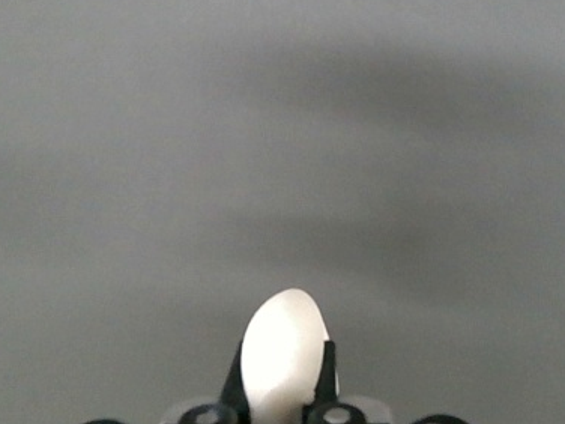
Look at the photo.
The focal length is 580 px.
From the viewpoint of this shot, is pixel <146, 375> under 9 in away? Reply YES or NO.
NO
Estimate how far from the lens pixel <45, 235> is. A rough figure will do.
about 13 in
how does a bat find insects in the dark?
It makes high-pitched calls and listens for the echoes.
distance camera the point @ <284, 343>
A rough figure will do.
about 6 in
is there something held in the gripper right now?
Yes, there is.
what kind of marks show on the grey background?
Soft, blurry darker smudges
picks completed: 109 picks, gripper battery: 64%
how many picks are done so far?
109 picks
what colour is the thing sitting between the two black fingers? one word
White
